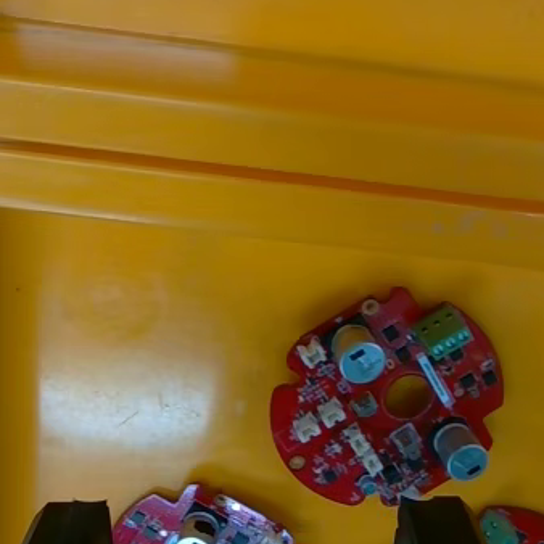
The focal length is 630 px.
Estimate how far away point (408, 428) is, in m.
0.246
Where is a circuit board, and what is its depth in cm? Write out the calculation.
Location: (330, 435)
Opposite edges: (274, 439), (497, 360)
Size in the image = √((497 − 274)² + (439 − 360)²) = 237 px
True size ≈ 9.1 cm
Distance = focal length × true size / size in the image = 630 × 9.1 / 237 = 24.2 cm
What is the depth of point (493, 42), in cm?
20.2
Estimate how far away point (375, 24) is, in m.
0.200
